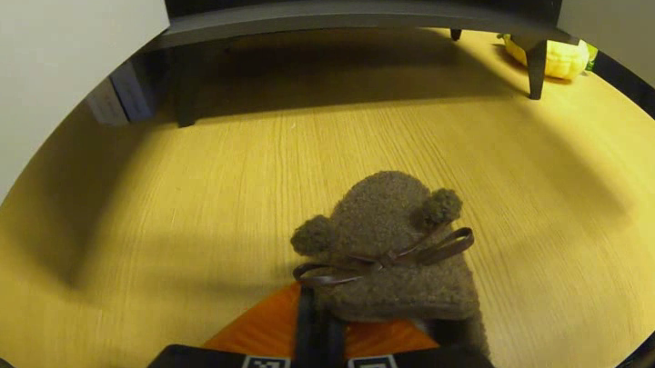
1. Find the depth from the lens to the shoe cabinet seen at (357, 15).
approx. 21.3 centimeters
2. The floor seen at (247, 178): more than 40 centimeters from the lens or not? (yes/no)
no
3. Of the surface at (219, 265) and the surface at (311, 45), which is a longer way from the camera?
the surface at (311, 45)
